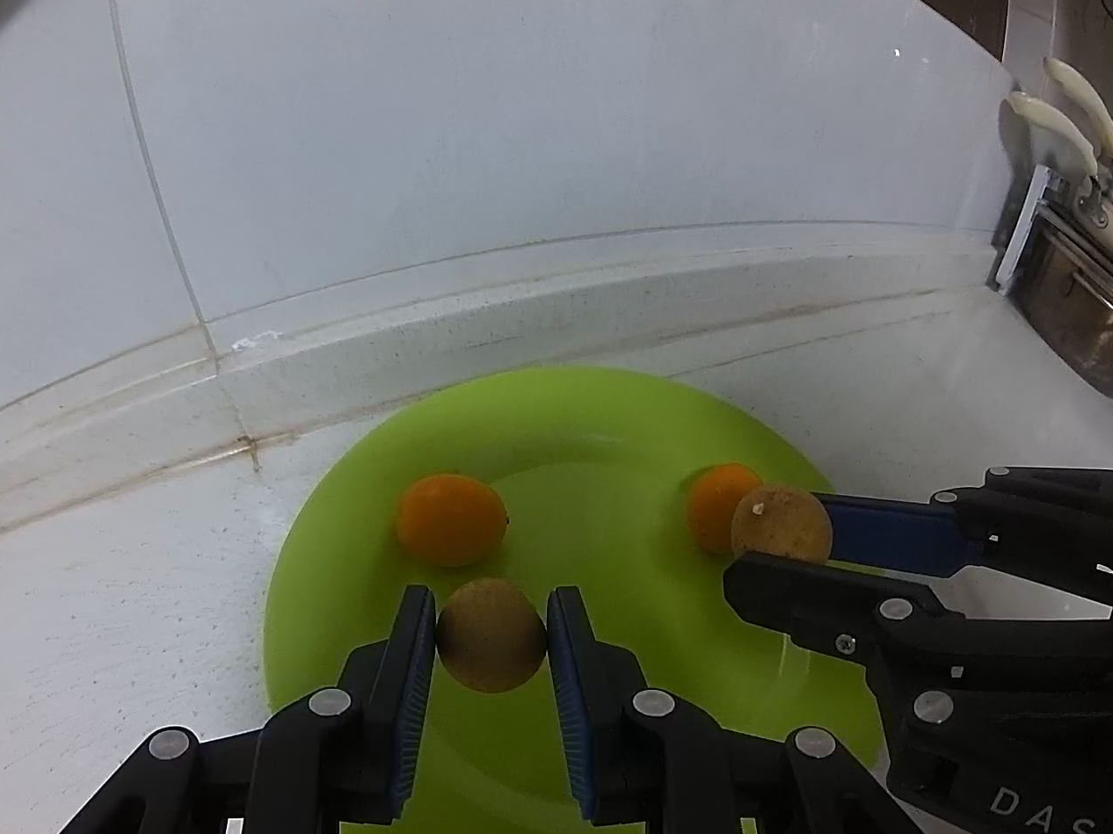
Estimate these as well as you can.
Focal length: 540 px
Operator: Would getting the green plate at pixel (592,457) to the brown-yellow round fruit at pixel (489,627) involve moving it closer to the camera or farther from the camera? Return JSON.
Robot: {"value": "closer"}
Operator: If the robot picked up the brown-yellow round fruit at pixel (489,627) and carried it over to the green plate at pixel (592,457), would it move up or down in the image? Return JSON.
Robot: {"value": "up"}
Operator: Is the brown-yellow round fruit at pixel (489,627) too wide to grasp if the fingers open to 0.5 inches? Return JSON.
Robot: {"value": true}
